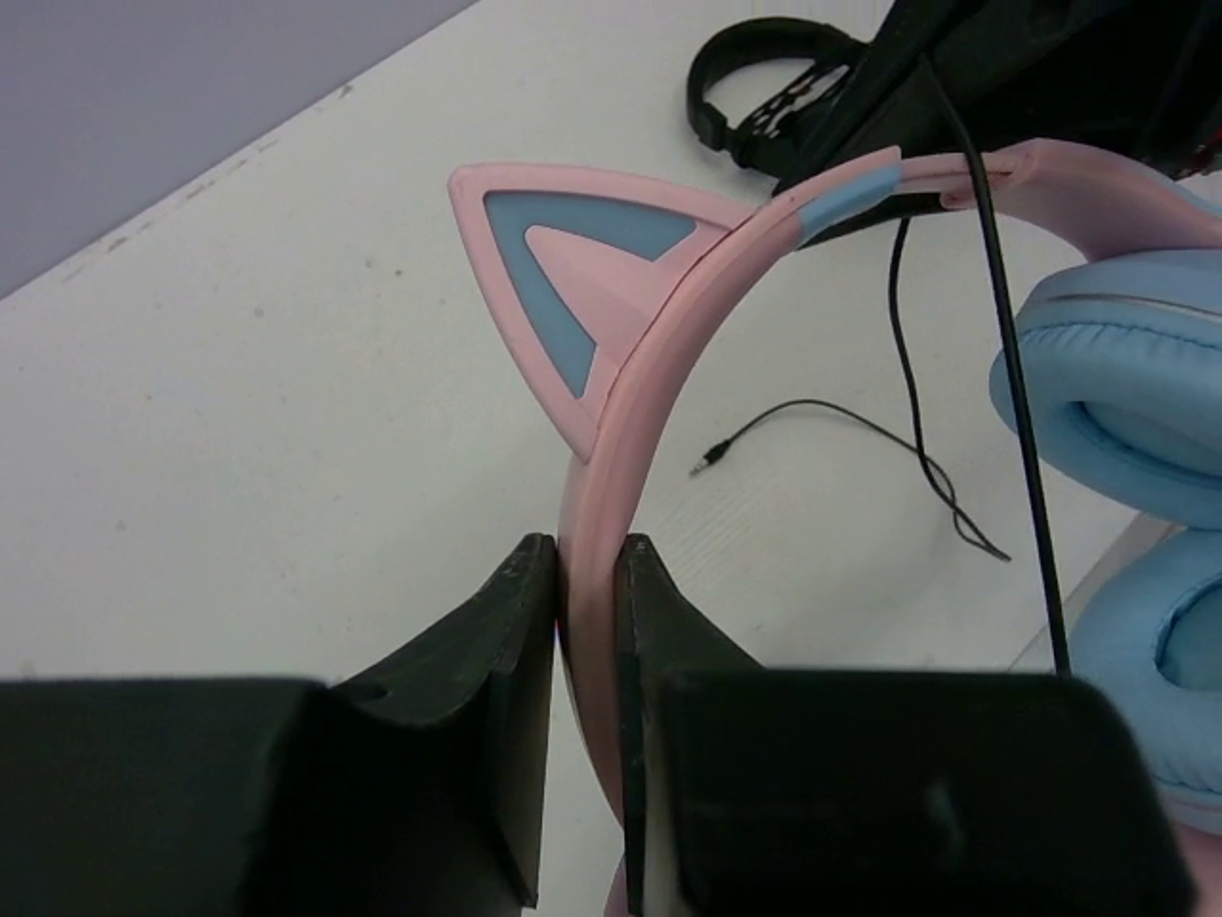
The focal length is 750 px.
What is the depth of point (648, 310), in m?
0.134
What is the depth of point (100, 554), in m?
0.487
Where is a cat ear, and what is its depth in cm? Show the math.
Location: (573, 258)
Edges: (450, 185), (652, 322)
Size in pixels = sqrt((652 - 450)^2 + (322 - 185)^2) = 244 px
Physical size: about 4.2 cm
Depth = focal length * physical size / size in pixels = 750 * 4.2 / 244 = 12.9 cm
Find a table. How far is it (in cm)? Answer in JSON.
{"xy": [631, 488], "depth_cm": 13.4}
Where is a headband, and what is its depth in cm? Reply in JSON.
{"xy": [589, 574], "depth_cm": 13.1}
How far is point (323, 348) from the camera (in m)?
0.547
